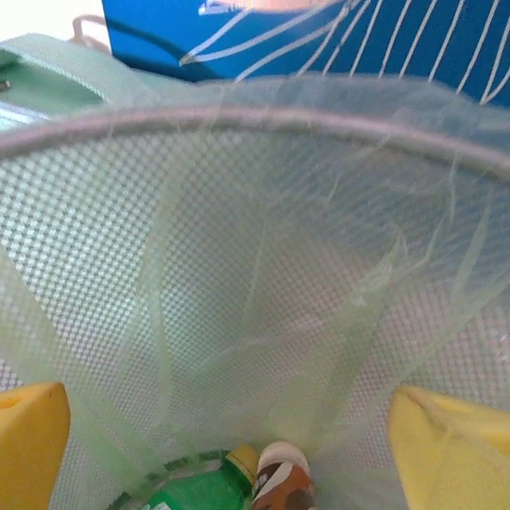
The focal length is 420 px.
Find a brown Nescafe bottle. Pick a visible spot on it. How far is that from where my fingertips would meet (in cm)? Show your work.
Where the fingertips would meet: at (230, 404), depth ≈ 9.4 cm
Brown Nescafe bottle: at (284, 486), depth ≈ 22.3 cm
Ahead = object depth − fingertip depth = 22.3 − 9.4 = 12.9 cm
Right of the fingertips ≈ 3.1 cm
Down from the fingertips ≈ 9.1 cm
Straight-line distance = √(ahead² + right² + down²) = √(12.9² + 3.1² + 9.1²) = 16.1 cm
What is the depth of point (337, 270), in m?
0.152
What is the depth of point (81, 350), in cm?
17.3
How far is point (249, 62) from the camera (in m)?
0.239
